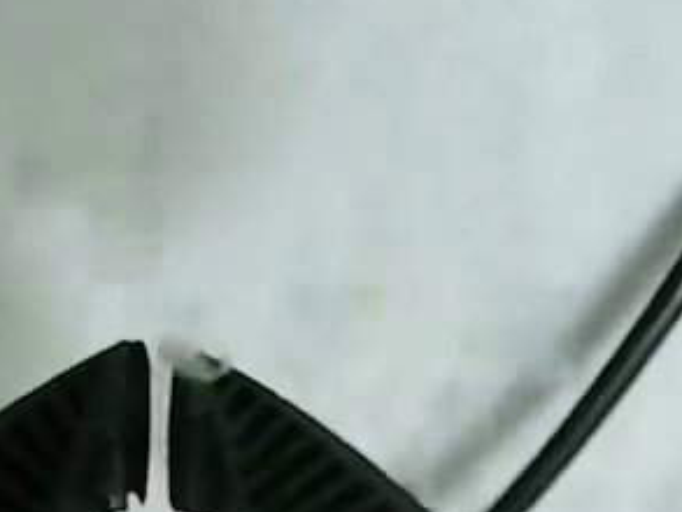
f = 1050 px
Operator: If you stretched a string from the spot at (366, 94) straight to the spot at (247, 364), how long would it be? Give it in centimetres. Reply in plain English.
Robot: Roughly 4.2 cm.
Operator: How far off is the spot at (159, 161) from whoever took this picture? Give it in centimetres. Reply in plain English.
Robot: Close to 14.5 cm.
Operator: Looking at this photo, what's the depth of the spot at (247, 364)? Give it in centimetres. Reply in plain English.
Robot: Looks like 15.4 cm.
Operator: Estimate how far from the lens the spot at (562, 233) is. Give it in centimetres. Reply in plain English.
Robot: Somewhere near 15.8 cm.
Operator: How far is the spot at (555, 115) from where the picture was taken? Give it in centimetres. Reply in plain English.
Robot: The spot at (555, 115) sits about 15.6 cm away.
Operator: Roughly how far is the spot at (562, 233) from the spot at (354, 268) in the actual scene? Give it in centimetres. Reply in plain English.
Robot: Best guess: 3.0 cm.
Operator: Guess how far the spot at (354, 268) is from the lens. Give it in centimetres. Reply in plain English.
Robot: I'd say 15.3 cm.
